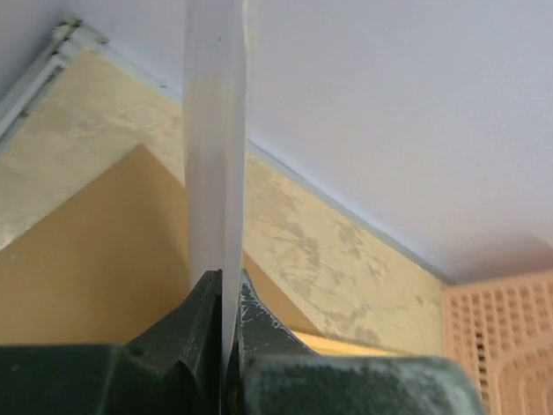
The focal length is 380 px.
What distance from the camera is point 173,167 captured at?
1.632 ft

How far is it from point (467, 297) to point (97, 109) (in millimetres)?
714

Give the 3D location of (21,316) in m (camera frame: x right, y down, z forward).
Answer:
(-0.245, 0.105, 0.341)

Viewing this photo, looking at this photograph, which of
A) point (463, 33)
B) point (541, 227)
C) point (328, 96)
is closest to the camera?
point (463, 33)

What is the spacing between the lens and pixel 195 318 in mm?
90

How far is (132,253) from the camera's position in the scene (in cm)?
42.7

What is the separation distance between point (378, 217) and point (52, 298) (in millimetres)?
542

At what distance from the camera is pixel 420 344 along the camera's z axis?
69.9 cm

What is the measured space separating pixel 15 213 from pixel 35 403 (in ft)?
1.376

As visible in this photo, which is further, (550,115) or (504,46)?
(550,115)

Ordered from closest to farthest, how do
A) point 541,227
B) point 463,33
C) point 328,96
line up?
point 463,33 → point 328,96 → point 541,227

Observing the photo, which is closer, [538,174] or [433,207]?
[538,174]

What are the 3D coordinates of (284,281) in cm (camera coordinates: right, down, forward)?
(1.1, 10.8, 55.3)

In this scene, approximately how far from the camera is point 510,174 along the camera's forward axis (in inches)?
22.18

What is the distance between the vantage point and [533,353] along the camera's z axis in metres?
0.670

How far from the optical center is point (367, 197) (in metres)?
0.669

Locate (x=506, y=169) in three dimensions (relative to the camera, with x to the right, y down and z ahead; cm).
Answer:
(32.4, -5.3, 55.7)

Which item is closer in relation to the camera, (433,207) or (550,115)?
(550,115)

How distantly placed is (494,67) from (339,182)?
0.909 ft

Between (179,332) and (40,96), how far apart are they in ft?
1.482

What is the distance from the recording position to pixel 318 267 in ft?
1.975

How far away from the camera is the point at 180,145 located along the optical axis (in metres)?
0.515

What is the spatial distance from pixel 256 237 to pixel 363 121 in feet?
0.722
